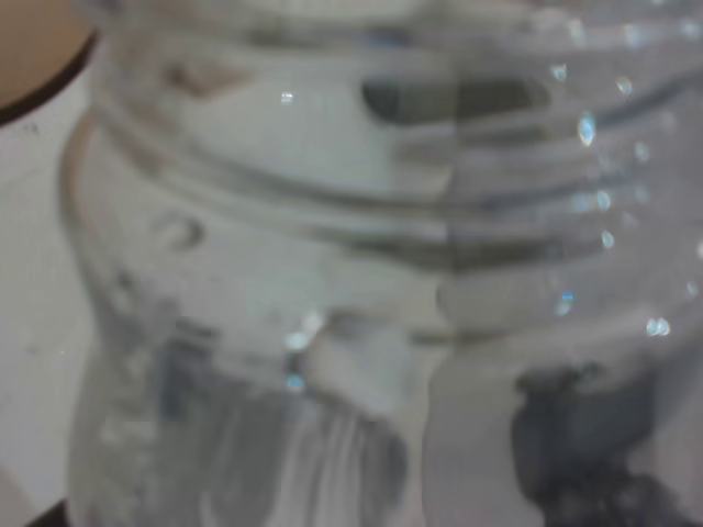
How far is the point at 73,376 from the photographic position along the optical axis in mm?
192

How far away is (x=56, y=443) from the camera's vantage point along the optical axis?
0.188 m

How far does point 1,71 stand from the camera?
167mm

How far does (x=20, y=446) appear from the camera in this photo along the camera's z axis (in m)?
0.181

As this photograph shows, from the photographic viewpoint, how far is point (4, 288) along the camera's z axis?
0.578 feet
